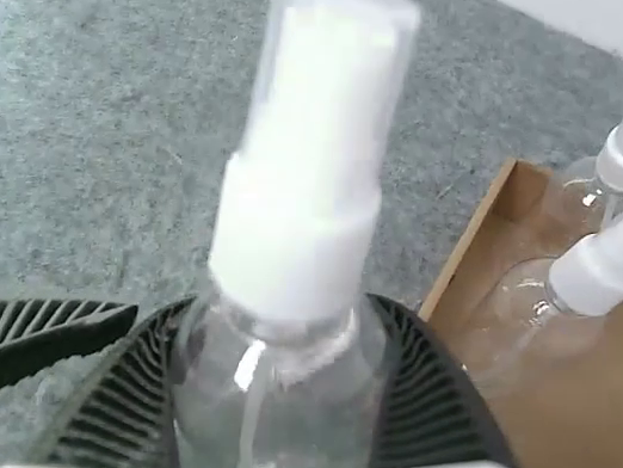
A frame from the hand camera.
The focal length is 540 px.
Prompt: What depth does the camera see the bottle at (294, 244) at in cm?
Response: 8.3 cm

Prompt: What depth does the camera see the surface at (130, 396) at in cm?
Response: 9.7 cm

Prompt: What depth does the camera see the surface at (208, 50) at in cm?
Response: 41.4 cm

Prompt: What depth does the camera see the surface at (341, 356) at in cm?
Response: 10.1 cm

Prompt: What depth does the camera see the surface at (69, 53) at in cm?
Response: 40.4 cm

